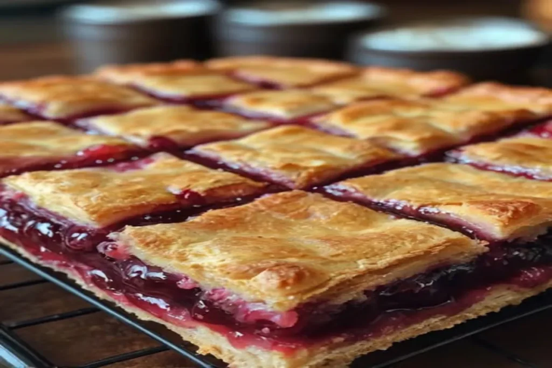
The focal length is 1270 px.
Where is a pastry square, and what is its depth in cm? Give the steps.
Position in the image: (417, 123)
Edges: (315, 123), (533, 116)
Span in pixels = sqrt((533 - 315)^2 + (123 - 116)^2) = 218 px
Physical span ≈ 8.5 cm
Distance from the camera = focal length * physical span / span in pixels = 1270 * 8.5 / 218 = 49.5 cm
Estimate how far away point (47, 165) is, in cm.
45.1
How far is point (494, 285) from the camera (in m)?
0.39
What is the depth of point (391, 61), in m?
0.67
